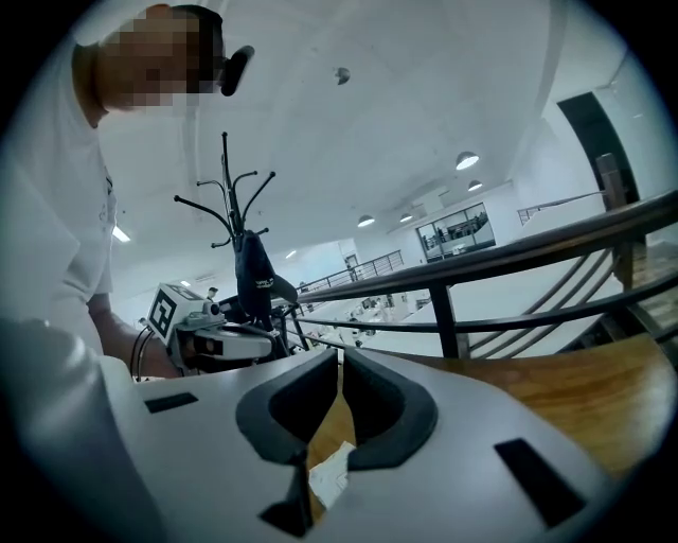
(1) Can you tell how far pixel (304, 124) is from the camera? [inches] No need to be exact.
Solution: 83 in
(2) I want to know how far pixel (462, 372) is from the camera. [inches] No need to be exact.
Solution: 13 in
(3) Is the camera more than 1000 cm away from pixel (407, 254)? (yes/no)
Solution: No
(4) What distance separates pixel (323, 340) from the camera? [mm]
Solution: 1222 mm
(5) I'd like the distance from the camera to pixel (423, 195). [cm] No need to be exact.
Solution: 540 cm
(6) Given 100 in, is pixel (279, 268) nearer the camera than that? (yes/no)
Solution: No
